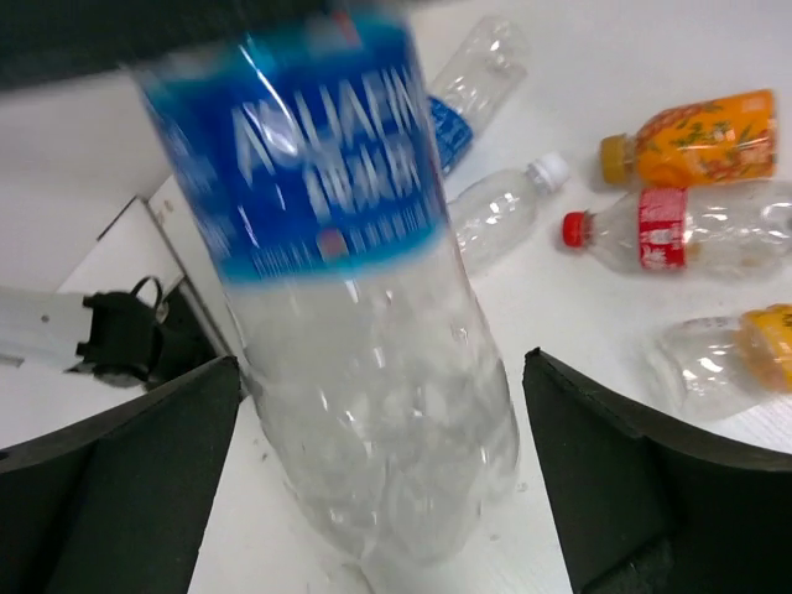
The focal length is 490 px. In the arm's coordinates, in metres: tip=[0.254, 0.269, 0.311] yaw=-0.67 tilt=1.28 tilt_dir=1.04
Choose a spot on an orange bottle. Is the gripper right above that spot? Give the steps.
Orange bottle: at (715, 141)
Spot straight below the gripper: (543, 441)
Error right in the image: about 0.152 m
Error up in the image: about 0.190 m
Image right, in the arm's axes = (cos(yaw), sin(yaw)) = (cos(-0.67), sin(-0.67)) = (0.784, -0.621)
Image up, in the arm's axes = (-sin(yaw), cos(yaw)) = (0.621, 0.784)
Move = error right * image right + error up * image up = 0.152 * (0.784, -0.621) + 0.190 * (0.621, 0.784) = (0.237, 0.055) m
Target = tip + move = (0.254, 0.269) + (0.237, 0.055) = (0.491, 0.324) m
Distance to move = sqrt(0.237^2 + 0.055^2) = 0.243 m
Lined up (within 0.02 m)? 0.243 >= 0.02, so no
